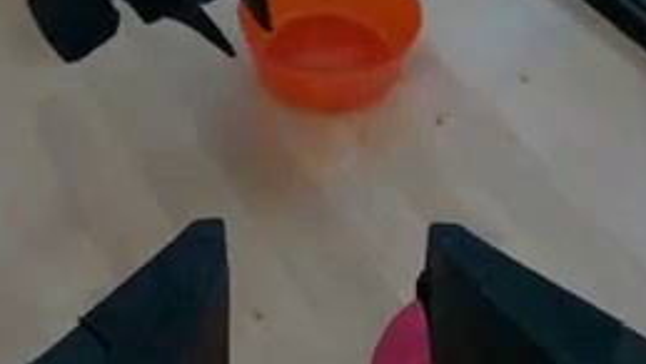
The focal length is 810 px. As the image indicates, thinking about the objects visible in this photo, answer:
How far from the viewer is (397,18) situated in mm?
532

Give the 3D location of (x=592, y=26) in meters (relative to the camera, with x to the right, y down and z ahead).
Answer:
(0.188, -0.111, 0.588)

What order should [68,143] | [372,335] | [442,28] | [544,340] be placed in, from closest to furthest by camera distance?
[544,340], [372,335], [68,143], [442,28]

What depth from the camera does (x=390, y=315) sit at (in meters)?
0.45

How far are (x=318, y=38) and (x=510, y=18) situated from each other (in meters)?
0.14

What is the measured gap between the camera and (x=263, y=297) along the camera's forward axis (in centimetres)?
45.2

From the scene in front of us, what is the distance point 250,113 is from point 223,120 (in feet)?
0.06

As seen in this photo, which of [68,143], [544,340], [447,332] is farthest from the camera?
[68,143]

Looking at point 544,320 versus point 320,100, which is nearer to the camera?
point 544,320

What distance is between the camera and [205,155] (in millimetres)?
506

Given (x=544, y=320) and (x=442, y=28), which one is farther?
(x=442, y=28)

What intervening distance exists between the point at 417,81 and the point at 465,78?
0.03 m

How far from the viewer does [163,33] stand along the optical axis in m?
0.57

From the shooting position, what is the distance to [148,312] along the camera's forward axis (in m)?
0.08

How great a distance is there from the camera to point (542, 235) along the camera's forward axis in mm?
485

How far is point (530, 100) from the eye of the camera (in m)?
0.54

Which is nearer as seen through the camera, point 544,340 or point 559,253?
point 544,340

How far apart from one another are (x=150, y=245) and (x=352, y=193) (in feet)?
0.41

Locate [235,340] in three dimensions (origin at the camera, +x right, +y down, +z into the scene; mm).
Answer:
(-47, 83, 437)

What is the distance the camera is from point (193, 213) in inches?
18.98

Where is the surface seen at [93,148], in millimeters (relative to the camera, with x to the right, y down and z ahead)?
(-146, -21, 506)

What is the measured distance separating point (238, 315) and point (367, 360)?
7.2 cm
